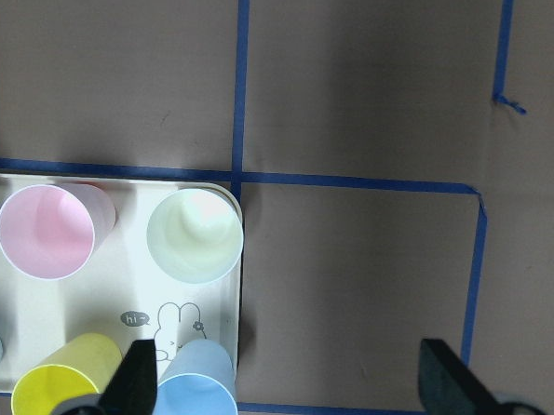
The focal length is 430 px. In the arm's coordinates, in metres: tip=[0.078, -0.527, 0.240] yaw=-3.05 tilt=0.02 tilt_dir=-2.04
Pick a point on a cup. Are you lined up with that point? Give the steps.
Cup: at (52, 226)
Where the gripper would land: (270, 226)
Gap right in the image: about -0.200 m
Gap up in the image: about 0.007 m
Image right, in the arm's axes = (cos(yaw), sin(yaw)) = (cos(-3.05), sin(-3.05)) = (-0.996, -0.091)
Image up, in the arm's axes = (-sin(yaw), cos(yaw)) = (0.091, -0.996)
Move = gap right * image right + gap up * image up = -0.200 * (-0.996, -0.091) + 0.007 * (0.091, -0.996) = (0.200, 0.011) m
New position = tip + move = (0.078, -0.527) + (0.200, 0.011) = (0.278, -0.516) m
Distance to move = sqrt(0.200^2 + 0.011^2) = 0.200 m
Lined up (within 0.02 m)? 0.200 >= 0.02, so no
